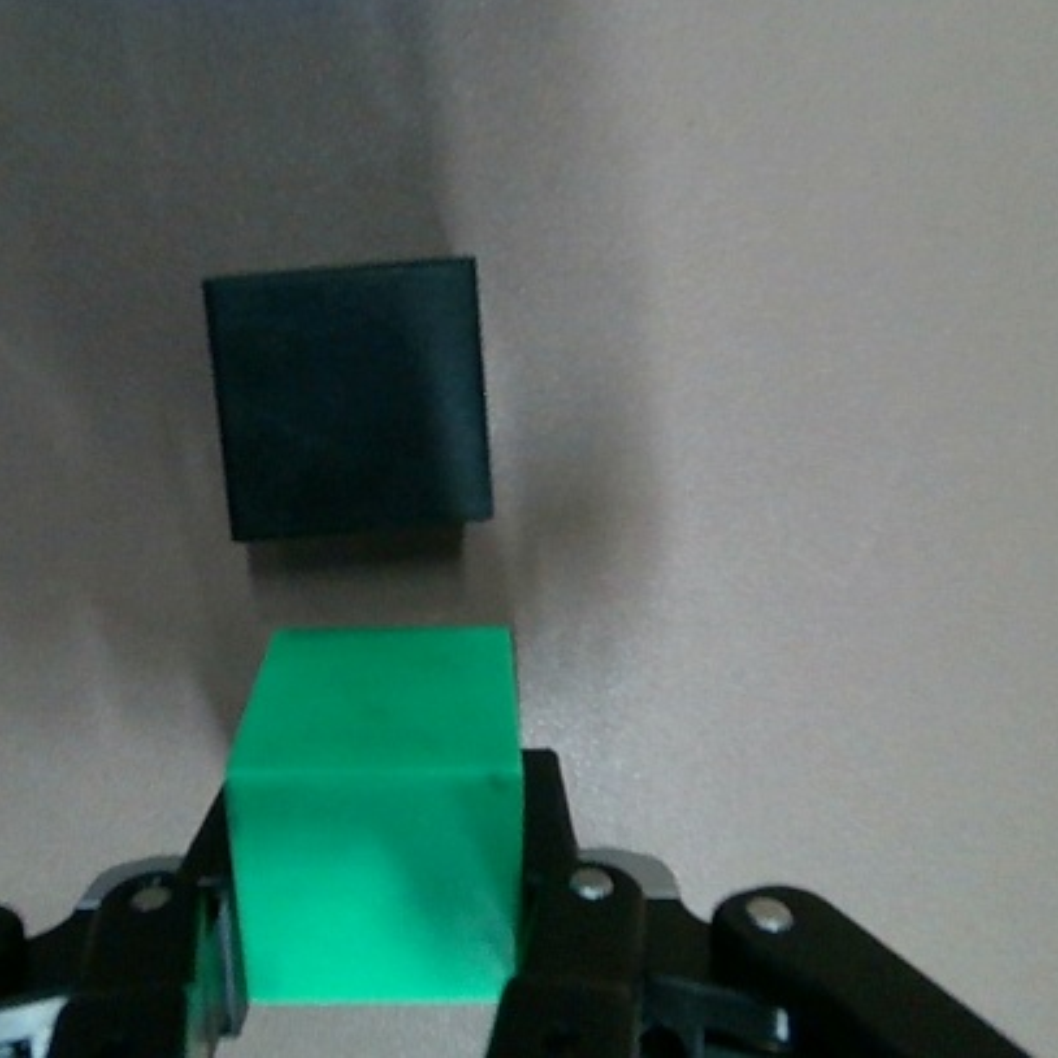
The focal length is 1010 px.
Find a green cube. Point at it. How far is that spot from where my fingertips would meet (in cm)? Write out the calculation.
Where the fingertips would meet: at (394, 804), depth ≈ 16.4 cm
Green cube: at (378, 765), depth ≈ 12.1 cm
Ahead = object depth − fingertip depth = 12.1 − 16.4 = -4.3 cm
Right of the fingertips ≈ 0.1 cm
Down from the fingertips ≈ -2.0 cm
Straight-line distance = √(ahead² + right² + down²) = √((-4.3)² + 0.1² + (-2.0)²) = 4.7 cm
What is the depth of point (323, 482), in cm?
12.9
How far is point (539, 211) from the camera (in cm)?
16.1
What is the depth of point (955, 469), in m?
0.173
